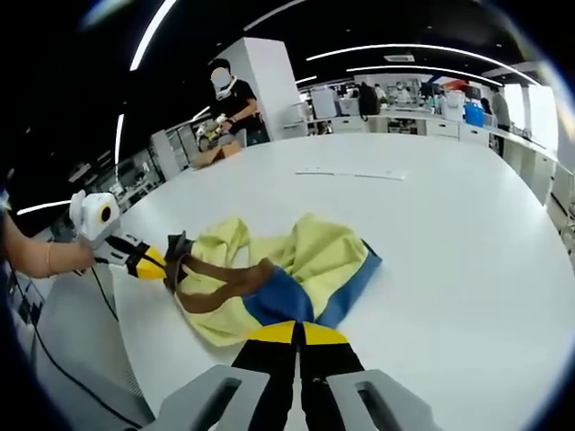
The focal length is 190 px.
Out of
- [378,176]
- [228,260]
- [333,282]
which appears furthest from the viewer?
[378,176]

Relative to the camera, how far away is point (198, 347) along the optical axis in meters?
0.163

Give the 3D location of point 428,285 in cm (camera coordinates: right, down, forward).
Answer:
(14.4, 5.7, 16.4)

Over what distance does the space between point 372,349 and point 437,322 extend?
0.227 ft

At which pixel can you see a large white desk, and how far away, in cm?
(431, 224), 23.4 cm

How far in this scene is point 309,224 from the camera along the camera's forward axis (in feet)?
0.660

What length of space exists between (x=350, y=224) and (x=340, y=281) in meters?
0.138

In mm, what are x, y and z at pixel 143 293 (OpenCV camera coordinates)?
(-291, 116, 265)

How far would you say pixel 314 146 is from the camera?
2.502ft

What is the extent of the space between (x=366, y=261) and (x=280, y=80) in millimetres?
3472

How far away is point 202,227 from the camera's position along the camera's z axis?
40.4 centimetres

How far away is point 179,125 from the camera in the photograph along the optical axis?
458.0 cm

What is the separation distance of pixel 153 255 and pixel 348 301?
269 mm

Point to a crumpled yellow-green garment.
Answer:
[269,269]

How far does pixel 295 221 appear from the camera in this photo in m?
0.323

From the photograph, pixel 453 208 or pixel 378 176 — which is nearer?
pixel 453 208

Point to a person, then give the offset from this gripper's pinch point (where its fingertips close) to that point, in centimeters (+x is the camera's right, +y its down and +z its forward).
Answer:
(234, 103), offset (-52.8, -114.8, 114.9)

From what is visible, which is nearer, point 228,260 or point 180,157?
point 228,260

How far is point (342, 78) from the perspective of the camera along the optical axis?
14.195ft

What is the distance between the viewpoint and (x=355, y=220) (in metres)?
0.287
